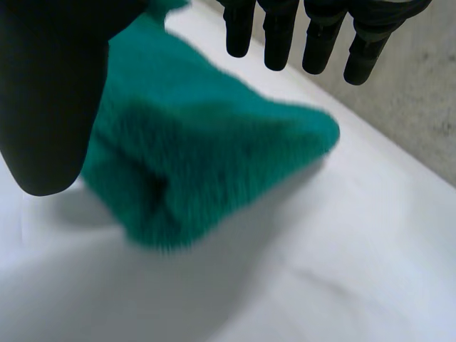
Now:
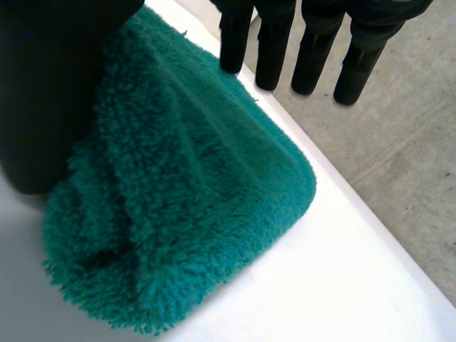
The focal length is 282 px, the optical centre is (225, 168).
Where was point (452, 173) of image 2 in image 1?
[430, 53]
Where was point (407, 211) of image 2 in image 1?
[392, 105]
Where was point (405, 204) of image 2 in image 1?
[388, 99]
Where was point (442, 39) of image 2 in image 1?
out of view
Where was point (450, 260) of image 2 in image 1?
[441, 142]
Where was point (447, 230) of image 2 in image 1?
[434, 113]
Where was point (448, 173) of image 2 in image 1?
[426, 54]
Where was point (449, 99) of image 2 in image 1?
out of view
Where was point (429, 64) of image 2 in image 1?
out of view
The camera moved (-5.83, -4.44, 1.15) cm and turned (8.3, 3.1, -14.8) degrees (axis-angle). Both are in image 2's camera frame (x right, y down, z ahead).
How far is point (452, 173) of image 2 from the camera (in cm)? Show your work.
In image 1: (430, 53)
Lens distortion: small
Corrected for the turn = (430, 53) rotated by (-8.3, -3.1, 14.8) degrees = (417, 151)
Parallax in x = 417 - 452 = -35 px
Pixels from centre = 417 - 225 = 192 px
Depth = (focal length * move right - pixels from centre * move ahead) / parallax = (282 * (-5.83) - 192 * 1.15) / (-35) = (-1644.06 - 220.8) / (-35) = -1864.86 / (-35) = 53.3 cm
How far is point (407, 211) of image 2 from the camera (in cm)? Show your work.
In image 1: (392, 105)
Lens distortion: small
Corrected for the turn = (392, 105) rotated by (-8.3, -3.1, 14.8) degrees = (375, 188)
Parallax in x = 375 - 407 = -32 px
Pixels from centre = 375 - 225 = 150 px
Depth = (focal length * move right - pixels from centre * move ahead) / parallax = (282 * (-5.83) - 150 * 1.15) / (-32) = (-1644.06 - 172.5) / (-32) = -1816.56 / (-32) = 56.8 cm
